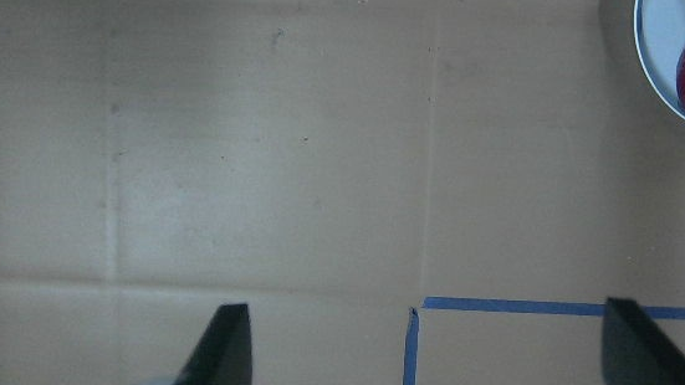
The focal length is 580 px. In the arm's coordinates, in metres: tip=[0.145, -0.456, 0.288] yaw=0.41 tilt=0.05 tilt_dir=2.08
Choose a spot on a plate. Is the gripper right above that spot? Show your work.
Plate: pixel (669, 13)
Going straight down, the gripper lands at: (401, 162)
Error right in the picture ≈ 0.201 m
Error up in the picture ≈ 0.110 m
Picture right, in the arm's axes = (cos(yaw), sin(yaw)) = (cos(0.41), sin(0.41)) = (0.917, 0.399)
Picture up, in the arm's axes = (-sin(yaw), cos(yaw)) = (-0.399, 0.917)
Move = error right × picture right + error up × picture up = 0.201 × (0.917, 0.399) + 0.110 × (-0.399, 0.917) = (0.140, 0.181) m
Target = tip + move = (0.145, -0.456) + (0.140, 0.181) = (0.285, -0.275) m
Length of the move = √(0.140² + 0.181²) = 0.229 m
Lined up (within 0.02 m)? 0.229 ≥ 0.02, so no
